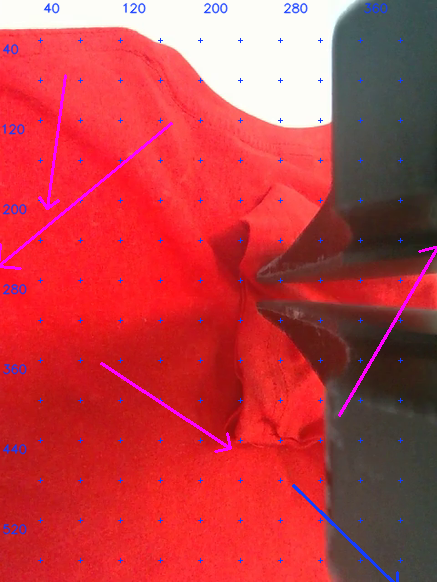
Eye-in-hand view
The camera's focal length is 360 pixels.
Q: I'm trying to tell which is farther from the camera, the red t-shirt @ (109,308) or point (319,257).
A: red t-shirt @ (109,308)
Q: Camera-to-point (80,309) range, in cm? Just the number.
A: 12.5
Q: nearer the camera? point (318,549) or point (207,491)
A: point (207,491)
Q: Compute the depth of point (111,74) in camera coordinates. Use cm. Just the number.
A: 14.9
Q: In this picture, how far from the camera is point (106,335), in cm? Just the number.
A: 12.9
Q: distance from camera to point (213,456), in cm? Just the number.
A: 14.1
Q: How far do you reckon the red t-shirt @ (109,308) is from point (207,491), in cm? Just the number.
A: 8.0
